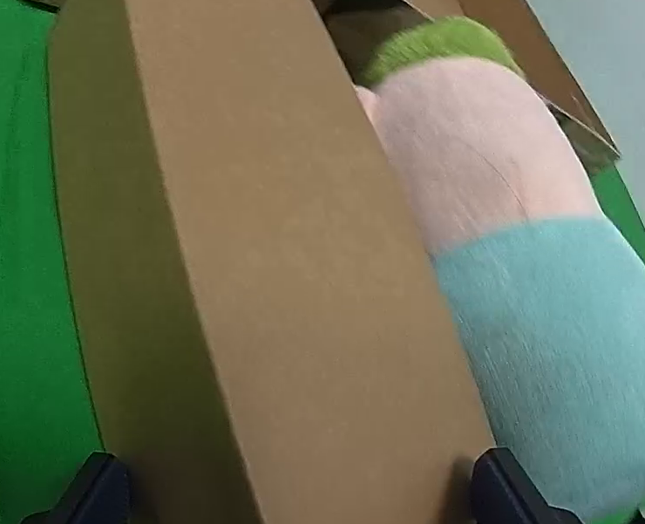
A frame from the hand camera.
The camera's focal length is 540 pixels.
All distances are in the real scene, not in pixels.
point (x=593, y=41) → point (x=404, y=345) length:
102cm
sensor-to-point (x=142, y=308) distance:
11cm
point (x=593, y=41) camera depth:
89cm
depth to point (x=566, y=44):
93cm
point (x=404, y=345) distance to camera:
13cm
